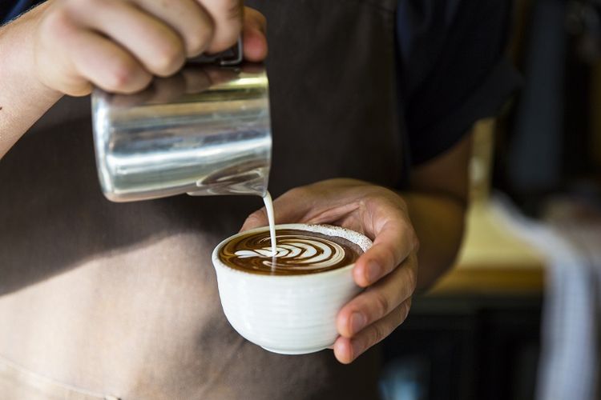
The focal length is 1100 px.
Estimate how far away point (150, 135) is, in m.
0.579
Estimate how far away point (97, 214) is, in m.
0.732
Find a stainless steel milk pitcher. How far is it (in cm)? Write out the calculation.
Location: (185, 135)
Edge pixels: (97, 153), (268, 118)
Span in the image = √((268 - 97)² + (153 - 118)²) = 175 px
Actual span ≈ 9.4 cm
Depth = focal length × actual span / span in the image = 1100 × 9.4 / 175 = 59.1 cm
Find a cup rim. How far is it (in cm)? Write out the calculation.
Location: (301, 226)
Edge pixels: (211, 257), (372, 242)
Span in the image = √((372 - 211)² + (257 - 242)²) = 162 px
Actual span ≈ 10.4 cm
Depth = focal length × actual span / span in the image = 1100 × 10.4 / 162 = 70.6 cm
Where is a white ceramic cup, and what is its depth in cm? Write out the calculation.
Location: (288, 299)
Edge pixels: (223, 312), (358, 286)
Span in the image = √((358 - 223)² + (312 - 286)²) = 137 px
Actual span ≈ 7.9 cm
Depth = focal length × actual span / span in the image = 1100 × 7.9 / 137 = 63.4 cm
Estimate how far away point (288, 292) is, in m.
0.623
